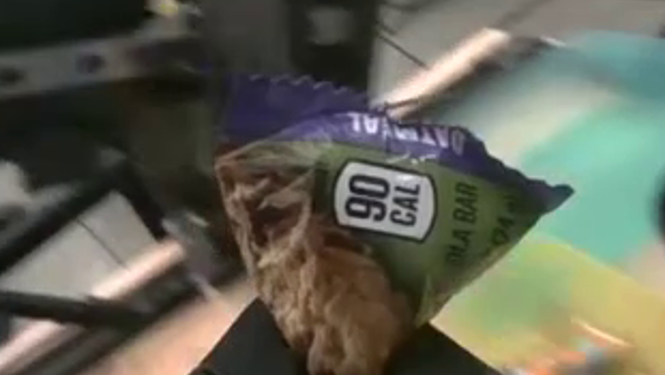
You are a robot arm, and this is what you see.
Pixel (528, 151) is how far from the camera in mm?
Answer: 638 mm
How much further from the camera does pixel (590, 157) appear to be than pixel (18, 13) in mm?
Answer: 431 mm
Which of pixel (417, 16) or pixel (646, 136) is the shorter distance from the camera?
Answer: pixel (646, 136)
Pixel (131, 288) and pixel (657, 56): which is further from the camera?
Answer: pixel (131, 288)
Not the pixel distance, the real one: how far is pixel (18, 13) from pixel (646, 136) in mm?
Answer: 526 mm
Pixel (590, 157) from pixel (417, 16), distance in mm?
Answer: 3474 mm
